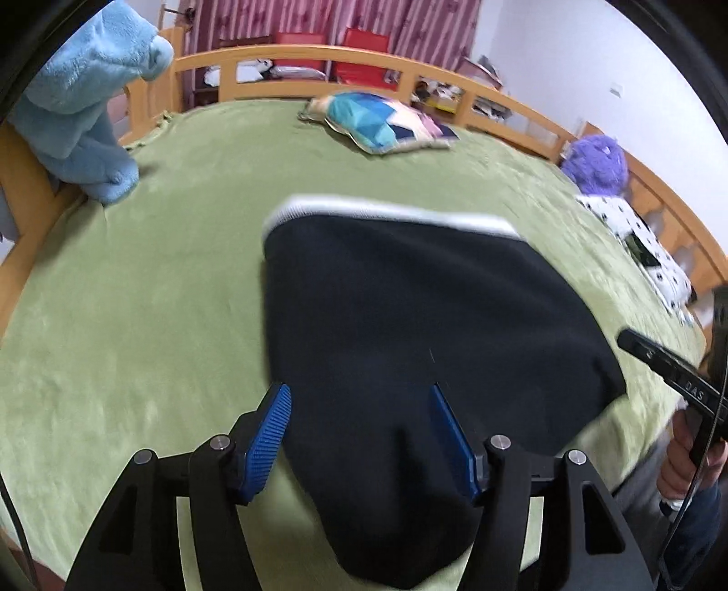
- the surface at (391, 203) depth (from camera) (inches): 16.1
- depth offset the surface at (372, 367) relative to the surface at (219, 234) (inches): -5.0
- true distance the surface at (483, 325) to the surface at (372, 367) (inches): 4.0
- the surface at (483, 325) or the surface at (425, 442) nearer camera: surface at (425, 442)
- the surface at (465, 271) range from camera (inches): 9.2
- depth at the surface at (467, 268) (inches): 9.3
